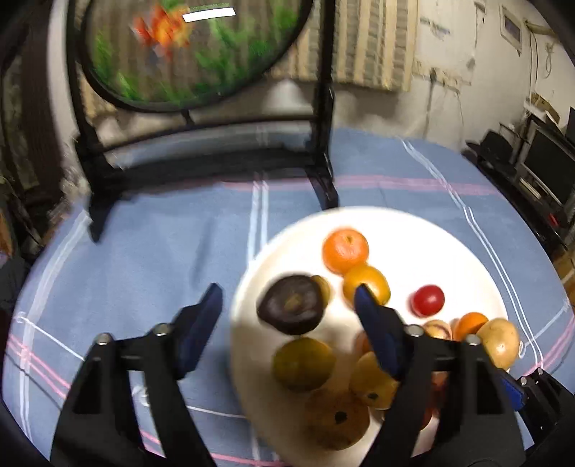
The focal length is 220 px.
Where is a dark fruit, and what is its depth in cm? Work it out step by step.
Location: (292, 307)
Edges: (269, 288), (321, 320)
Span in pixels = √((321 - 269)² + (320 - 288)²) = 61 px
Actual span ≈ 4.5 cm
Depth = focal length × actual span / span in pixels = 220 × 4.5 / 61 = 16.2 cm
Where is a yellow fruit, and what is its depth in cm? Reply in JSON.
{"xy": [302, 365], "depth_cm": 11.1}
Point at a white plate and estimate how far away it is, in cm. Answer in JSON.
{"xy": [414, 253], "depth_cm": 20.6}
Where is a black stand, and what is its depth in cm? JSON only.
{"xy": [110, 182], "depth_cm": 25.6}
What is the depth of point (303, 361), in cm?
11.2
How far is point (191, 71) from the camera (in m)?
0.190
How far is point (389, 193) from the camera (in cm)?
29.1
